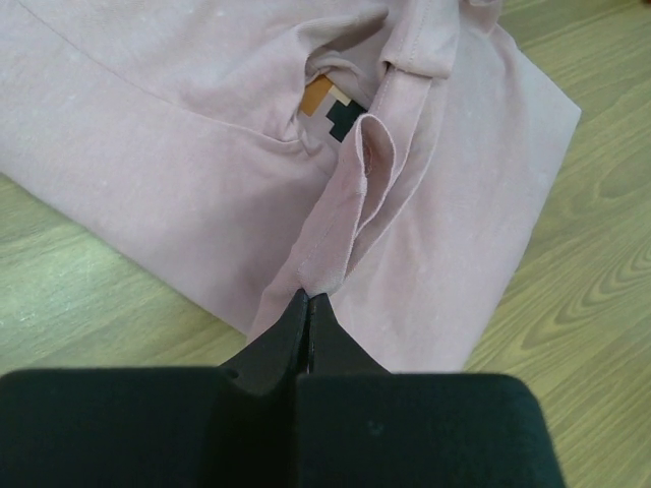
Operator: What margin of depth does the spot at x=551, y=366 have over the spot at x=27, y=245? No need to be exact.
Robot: Approx. 105 mm
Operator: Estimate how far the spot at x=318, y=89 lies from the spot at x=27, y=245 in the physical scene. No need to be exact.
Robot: Approx. 173 mm
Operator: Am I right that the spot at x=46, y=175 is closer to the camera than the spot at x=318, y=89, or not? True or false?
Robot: True
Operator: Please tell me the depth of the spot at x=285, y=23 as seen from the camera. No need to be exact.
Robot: Approx. 225 mm
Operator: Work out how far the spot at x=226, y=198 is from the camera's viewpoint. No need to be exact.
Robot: Approx. 219 mm
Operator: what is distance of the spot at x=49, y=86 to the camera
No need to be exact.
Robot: Approx. 192 mm
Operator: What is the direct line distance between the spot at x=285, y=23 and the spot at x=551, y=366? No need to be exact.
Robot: Approx. 296 mm
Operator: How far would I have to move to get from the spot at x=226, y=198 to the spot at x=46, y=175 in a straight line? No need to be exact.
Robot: Approx. 86 mm
